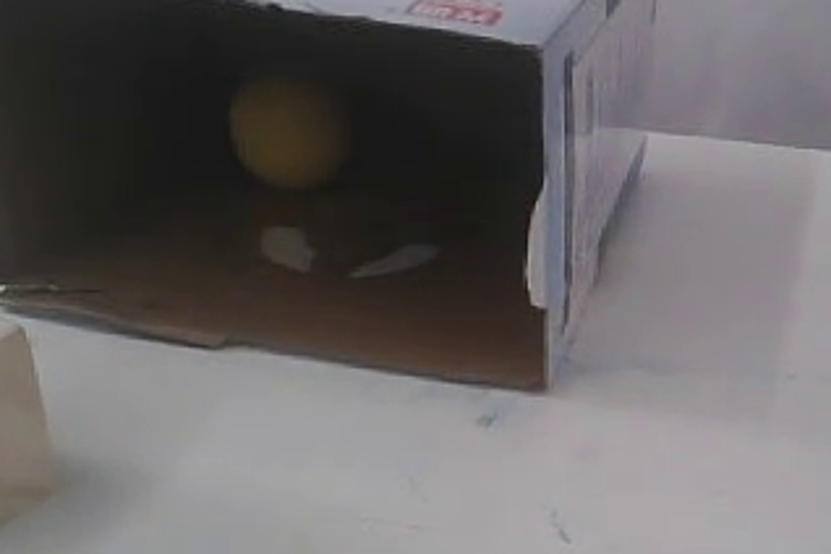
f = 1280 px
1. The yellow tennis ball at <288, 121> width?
2.2 inches
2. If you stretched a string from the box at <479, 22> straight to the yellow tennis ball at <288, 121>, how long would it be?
8.0 inches
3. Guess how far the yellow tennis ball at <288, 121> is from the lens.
24.0 inches
